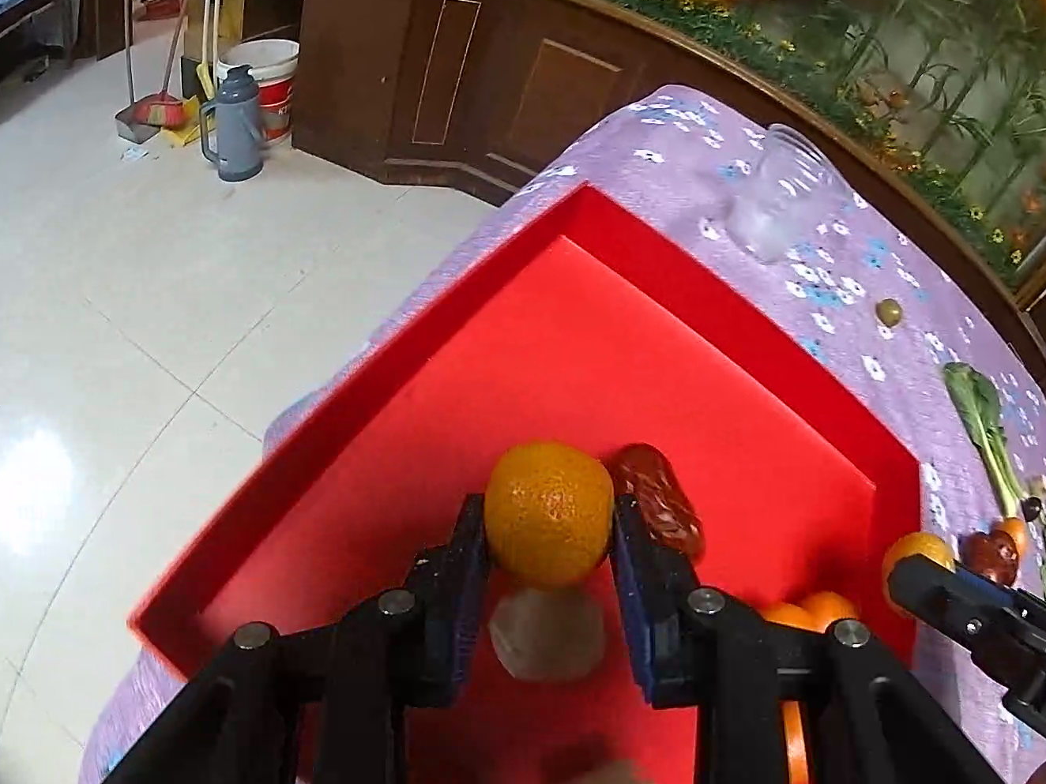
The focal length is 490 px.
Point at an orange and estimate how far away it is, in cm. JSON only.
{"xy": [551, 496], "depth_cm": 10.4}
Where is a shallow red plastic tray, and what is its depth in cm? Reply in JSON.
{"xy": [590, 331], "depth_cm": 20.5}
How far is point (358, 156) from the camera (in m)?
1.33
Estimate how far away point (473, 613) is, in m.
0.09
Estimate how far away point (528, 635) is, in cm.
11.1
